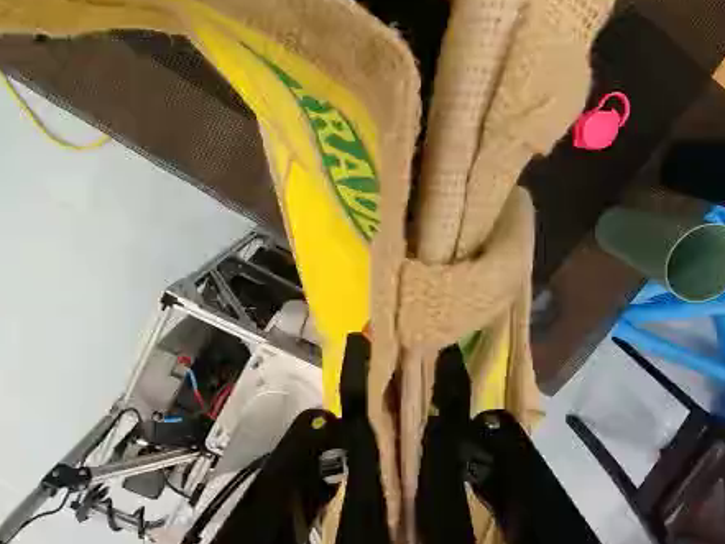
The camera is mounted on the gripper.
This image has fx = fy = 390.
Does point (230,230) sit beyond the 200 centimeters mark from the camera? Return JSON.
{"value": false}
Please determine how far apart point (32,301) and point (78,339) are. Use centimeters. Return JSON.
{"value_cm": 17.9}
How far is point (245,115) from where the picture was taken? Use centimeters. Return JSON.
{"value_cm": 52.5}
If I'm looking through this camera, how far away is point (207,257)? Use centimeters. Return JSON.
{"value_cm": 127.1}
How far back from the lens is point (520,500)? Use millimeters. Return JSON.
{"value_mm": 100}
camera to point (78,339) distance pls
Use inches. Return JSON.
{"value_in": 54.8}
